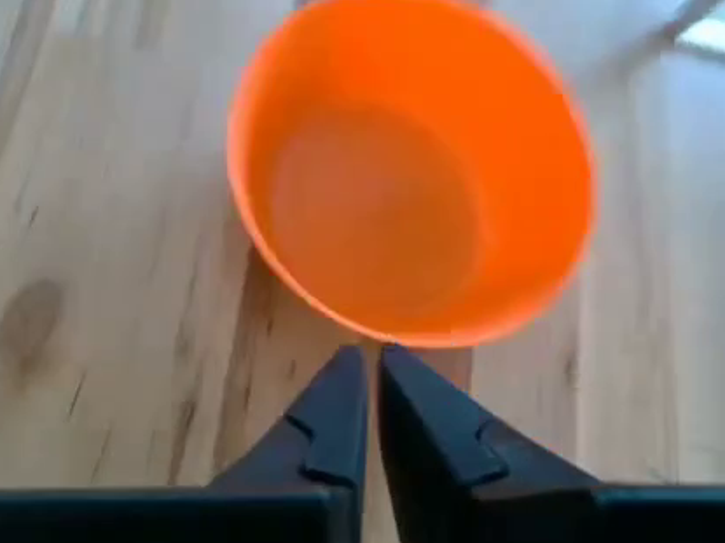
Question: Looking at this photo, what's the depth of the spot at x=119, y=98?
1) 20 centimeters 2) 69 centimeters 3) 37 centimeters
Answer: 1) 20 centimeters

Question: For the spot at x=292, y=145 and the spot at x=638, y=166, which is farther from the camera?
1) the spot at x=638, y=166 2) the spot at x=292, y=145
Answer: 1) the spot at x=638, y=166

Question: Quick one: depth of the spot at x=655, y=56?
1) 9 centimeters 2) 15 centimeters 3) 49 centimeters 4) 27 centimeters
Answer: 4) 27 centimeters

